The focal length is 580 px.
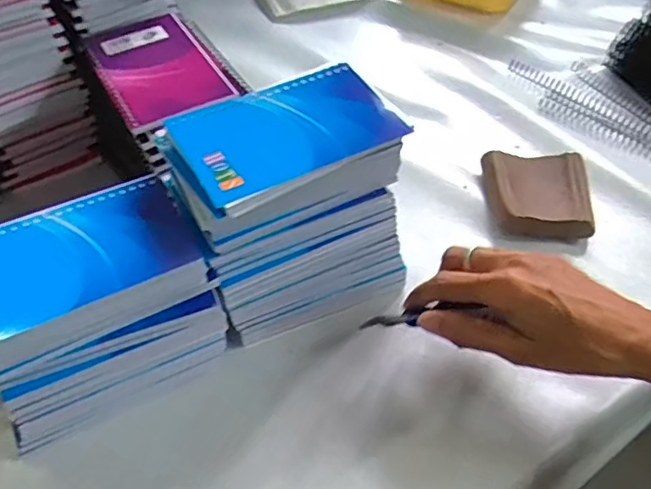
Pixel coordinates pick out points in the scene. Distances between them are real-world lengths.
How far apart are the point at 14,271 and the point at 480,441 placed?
0.961 feet

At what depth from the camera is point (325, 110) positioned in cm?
36.1

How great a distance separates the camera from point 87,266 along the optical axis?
0.321 m

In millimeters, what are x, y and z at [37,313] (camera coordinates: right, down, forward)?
(-149, 36, 301)

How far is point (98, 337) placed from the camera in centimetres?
33.4

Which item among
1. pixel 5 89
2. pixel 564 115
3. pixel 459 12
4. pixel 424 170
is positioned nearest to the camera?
pixel 5 89

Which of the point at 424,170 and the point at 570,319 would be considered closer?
the point at 570,319

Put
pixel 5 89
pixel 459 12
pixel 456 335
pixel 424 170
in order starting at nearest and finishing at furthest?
pixel 456 335, pixel 5 89, pixel 424 170, pixel 459 12

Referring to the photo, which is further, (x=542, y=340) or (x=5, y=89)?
(x=5, y=89)

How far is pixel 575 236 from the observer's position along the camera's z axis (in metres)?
0.475

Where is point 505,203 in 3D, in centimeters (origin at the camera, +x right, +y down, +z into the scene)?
(15.0, -3.4, 48.6)

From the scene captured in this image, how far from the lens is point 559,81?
61.2 centimetres

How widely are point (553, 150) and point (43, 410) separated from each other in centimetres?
46.6

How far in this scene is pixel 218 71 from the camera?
1.461 feet

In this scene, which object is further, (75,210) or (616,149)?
(616,149)

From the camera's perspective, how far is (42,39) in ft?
1.499

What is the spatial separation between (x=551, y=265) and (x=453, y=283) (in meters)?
0.058

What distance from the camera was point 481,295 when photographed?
34.4cm

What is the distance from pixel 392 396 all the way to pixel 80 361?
0.649 feet

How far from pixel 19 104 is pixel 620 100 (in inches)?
22.41

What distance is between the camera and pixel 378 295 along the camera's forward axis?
43.2 cm

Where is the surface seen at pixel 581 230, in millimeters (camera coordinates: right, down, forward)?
(206, -11, 470)

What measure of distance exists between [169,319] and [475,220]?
0.273 m
